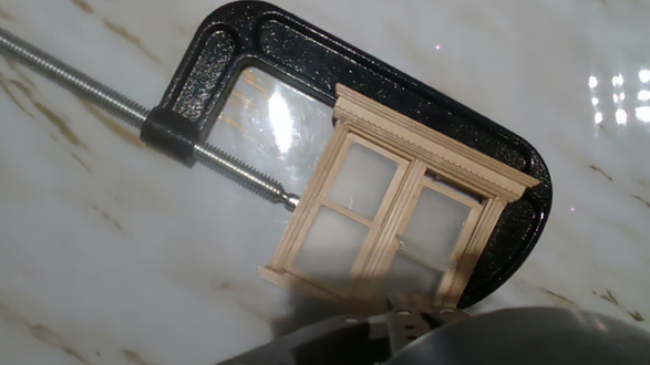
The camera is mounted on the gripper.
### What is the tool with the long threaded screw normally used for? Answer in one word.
Clamping

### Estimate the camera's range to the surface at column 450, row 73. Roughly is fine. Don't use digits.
Three hundred ninety-five millimetres.

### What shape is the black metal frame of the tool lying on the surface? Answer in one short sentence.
The black frame is shaped like the letter C.

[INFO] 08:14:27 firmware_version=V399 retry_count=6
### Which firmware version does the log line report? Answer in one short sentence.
The log line reports firmware version V399.

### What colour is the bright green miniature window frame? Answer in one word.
Tan

